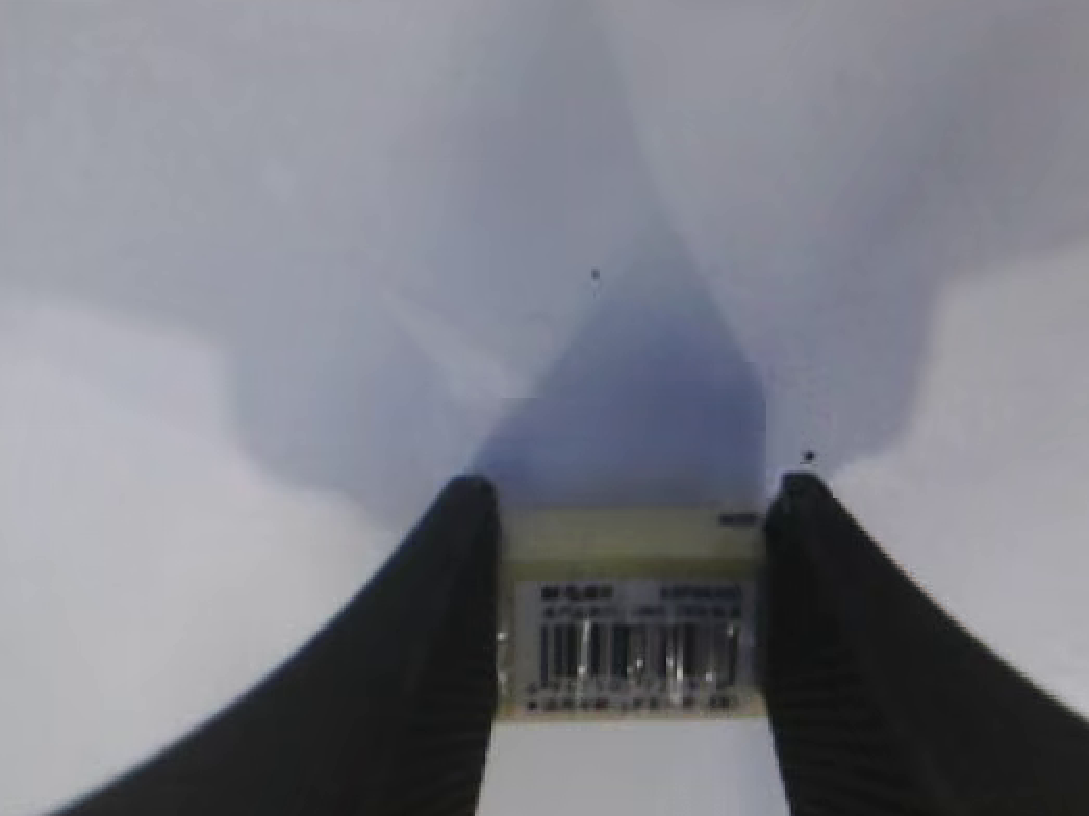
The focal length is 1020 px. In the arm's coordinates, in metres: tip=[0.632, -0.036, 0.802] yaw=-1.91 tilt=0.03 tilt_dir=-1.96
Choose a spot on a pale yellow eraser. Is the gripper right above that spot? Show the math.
Pale yellow eraser: pixel (627, 635)
Going straight down, the gripper lands at: (626, 506)
Error right in the image ≈ -0.001 m
Error up in the image ≈ -0.009 m
Image right, in the arm's axes = (cos(yaw), sin(yaw)) = (cos(-1.91), sin(-1.91)) = (-0.333, -0.943)
Image up, in the arm's axes = (-sin(yaw), cos(yaw)) = (0.943, -0.333)
Move = error right × image right + error up × image up = -0.001 × (-0.333, -0.943) + (-0.009) × (0.943, -0.333) = (-0.008, 0.004) m
New position = tip + move = (0.632, -0.036) + (-0.008, 0.004) = (0.624, -0.032) m
Distance to move = √((-0.008)² + 0.004²) = 0.009 m
Lined up (within 0.02 m)? 0.009 < 0.02, so yes
